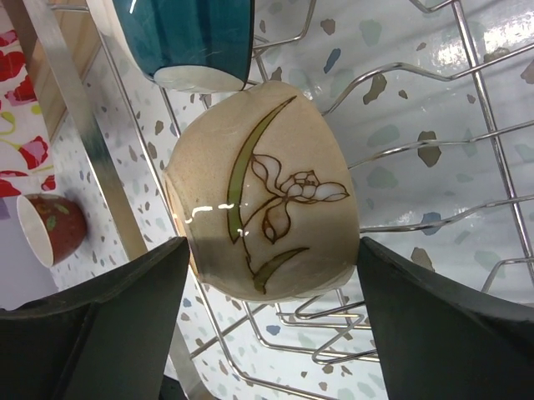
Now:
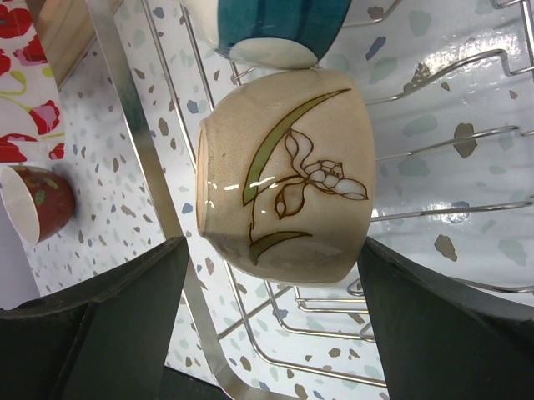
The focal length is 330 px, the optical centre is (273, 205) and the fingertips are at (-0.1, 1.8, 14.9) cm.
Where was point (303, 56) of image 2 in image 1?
[225, 79]
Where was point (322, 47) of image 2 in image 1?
[240, 69]
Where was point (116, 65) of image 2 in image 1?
[75, 100]
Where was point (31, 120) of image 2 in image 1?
[20, 156]
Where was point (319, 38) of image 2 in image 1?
[232, 62]
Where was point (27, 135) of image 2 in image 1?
[17, 171]
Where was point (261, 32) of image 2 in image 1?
[170, 60]
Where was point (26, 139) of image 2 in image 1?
[17, 175]
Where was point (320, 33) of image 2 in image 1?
[231, 57]
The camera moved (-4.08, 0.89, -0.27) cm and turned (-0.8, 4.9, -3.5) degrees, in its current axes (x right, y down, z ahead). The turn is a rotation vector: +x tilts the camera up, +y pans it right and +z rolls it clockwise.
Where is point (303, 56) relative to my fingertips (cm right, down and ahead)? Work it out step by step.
Match in image 1: (225, 79)
Lens distortion: small
With the camera's turn undone = (225, 79) rotated by (0.8, -4.9, 3.5) degrees = (204, 68)
Disparity in x = 204 - 303 = -99 px
Pixels from centre = 204 - 273 = -69 px
Depth = (focal length * move right - pixels from centre * move ahead) / disparity = (330 * (-4.08) - (-69) * (-0.27)) / (-99) = (-1346.4 - 18.63) / (-99) = -1365.03 / (-99) = 13.8 cm
Right of the camera = (x - centre x) * depth / focal length = (303 - 273) * 13.8 / 330 = 1.3 cm
Down from the camera = (y - centre y) * depth / focal length = (56 - 205) * 13.8 / 330 = -6.2 cm
Offset = (right, down, depth) - fingertips = (1.3, -6.2, 13.8) - (-0.1, 1.8, 14.9) = (1.4, -8.0, -1.1) cm
Would closing now pinch that exact spot? no
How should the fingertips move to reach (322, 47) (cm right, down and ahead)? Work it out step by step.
Match in image 1: (240, 69)
Lens distortion: small
With the camera's turn undone = (240, 69) rotated by (0.8, -4.9, 3.5) degrees = (220, 59)
Disparity in x = 220 - 322 = -102 px
Pixels from centre = 220 - 273 = -53 px
Depth = (focal length * move right - pixels from centre * move ahead) / disparity = (330 * (-4.08) - (-53) * (-0.27)) / (-102) = (-1346.4 - 14.31) / (-102) = -1360.71 / (-102) = 13.3 cm
Right of the camera = (x - centre x) * depth / focal length = (322 - 273) * 13.3 / 330 = 2.0 cm
Down from the camera = (y - centre y) * depth / focal length = (47 - 205) * 13.3 / 330 = -6.4 cm
Offset = (right, down, depth) - fingertips = (2.0, -6.4, 13.3) - (-0.1, 1.8, 14.9) = (2.1, -8.2, -1.6) cm
Would closing now pinch that exact spot? no
